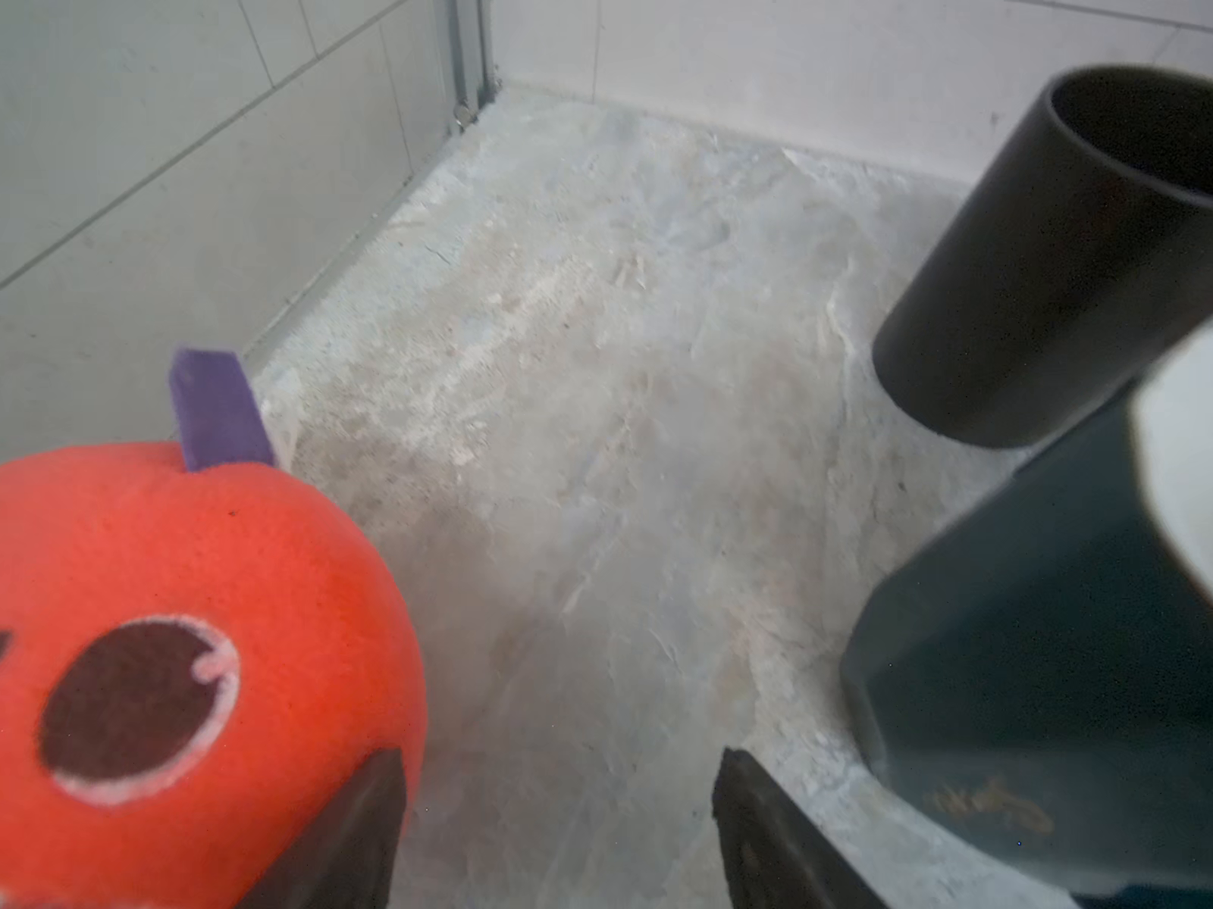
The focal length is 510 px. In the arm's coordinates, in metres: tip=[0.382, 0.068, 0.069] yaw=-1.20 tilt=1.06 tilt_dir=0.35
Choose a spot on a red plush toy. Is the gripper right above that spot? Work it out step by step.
Red plush toy: at (114, 669)
Where the gripper would land: (555, 789)
Error right in the image ≈ -0.068 m
Error up in the image ≈ 0.010 m
Image right, in the arm's axes = (cos(yaw), sin(yaw)) = (cos(-1.20), sin(-1.20)) = (0.362, -0.932)
Image up, in the arm's axes = (-sin(yaw), cos(yaw)) = (0.932, 0.362)
Move = error right × image right + error up × image up = -0.068 × (0.362, -0.932) + 0.010 × (0.932, 0.362) = (-0.015, 0.067) m
New position = tip + move = (0.382, 0.068) + (-0.015, 0.067) = (0.367, 0.135) m
Length of the move = √((-0.015)² + 0.067²) = 0.069 m
Lined up (within 0.02 m)? 0.069 ≥ 0.02, so no
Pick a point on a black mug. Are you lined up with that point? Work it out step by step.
Black mug: at (1083, 260)
Where the gripper would land: (555, 789)
Error right in the image ≈ 0.158 m
Error up in the image ≈ 0.124 m
Image right, in the arm's axes = (cos(yaw), sin(yaw)) = (cos(-1.20), sin(-1.20)) = (0.362, -0.932)
Image up, in the arm's axes = (-sin(yaw), cos(yaw)) = (0.932, 0.362)
Move = error right × image right + error up × image up = 0.158 × (0.362, -0.932) + 0.124 × (0.932, 0.362) = (0.173, -0.102) m
New position = tip + move = (0.382, 0.068) + (0.173, -0.102) = (0.555, -0.034) m
Length of the move = √(0.173² + (-0.102)²) = 0.201 m
Lined up (within 0.02 m)? 0.201 ≥ 0.02, so no
